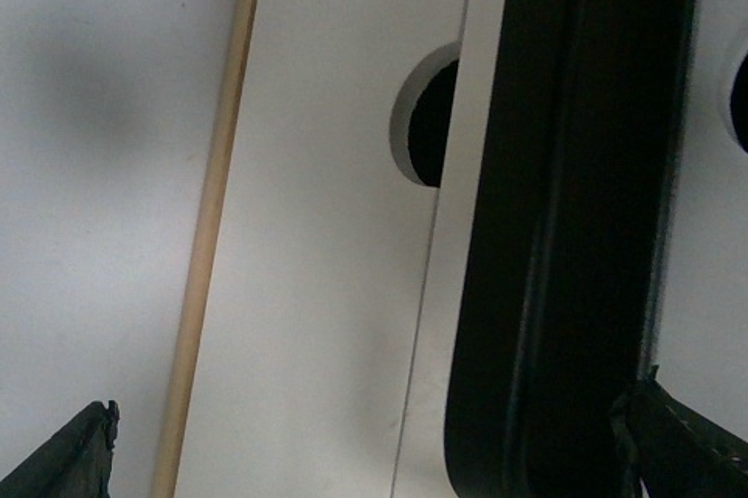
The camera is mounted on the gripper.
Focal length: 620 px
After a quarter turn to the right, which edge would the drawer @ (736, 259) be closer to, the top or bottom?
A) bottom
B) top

A

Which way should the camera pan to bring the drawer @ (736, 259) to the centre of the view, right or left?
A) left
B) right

B

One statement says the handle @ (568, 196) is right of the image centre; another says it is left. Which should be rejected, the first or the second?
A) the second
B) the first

A

